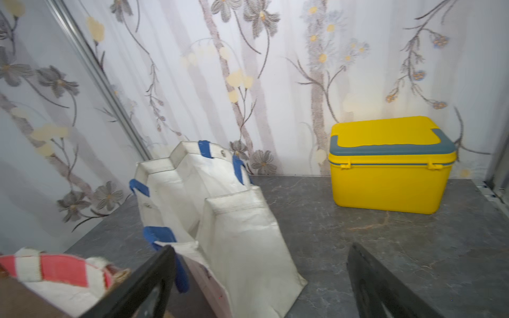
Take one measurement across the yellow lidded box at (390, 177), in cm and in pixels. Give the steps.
Physical size ~ 20.1 cm
Edge pixels: (388, 210), (396, 118)
Apparent size = sqrt((396 - 388)**2 + (210 - 118)**2) = 92 px
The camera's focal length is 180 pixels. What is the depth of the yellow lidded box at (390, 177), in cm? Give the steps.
Depth = focal length * physical size / apparent size = 180 * 20.1 / 92 = 39.3 cm
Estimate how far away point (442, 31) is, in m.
0.36
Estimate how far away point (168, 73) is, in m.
0.63
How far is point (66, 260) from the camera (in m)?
0.19
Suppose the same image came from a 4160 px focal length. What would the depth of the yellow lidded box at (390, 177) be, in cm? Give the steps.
Depth = focal length * physical size / apparent size = 4160 * 20.1 / 92 = 908.9 cm
